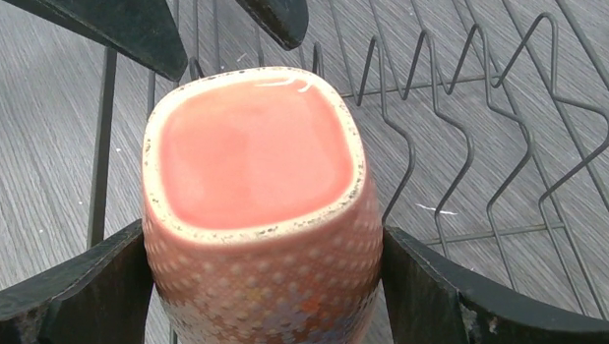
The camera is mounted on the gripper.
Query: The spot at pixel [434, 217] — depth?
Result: about 27.4 centimeters
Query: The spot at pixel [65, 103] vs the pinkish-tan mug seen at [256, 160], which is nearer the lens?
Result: the pinkish-tan mug seen at [256, 160]
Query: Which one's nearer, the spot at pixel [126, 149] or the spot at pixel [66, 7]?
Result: the spot at pixel [66, 7]
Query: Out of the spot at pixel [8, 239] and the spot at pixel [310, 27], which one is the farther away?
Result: the spot at pixel [310, 27]
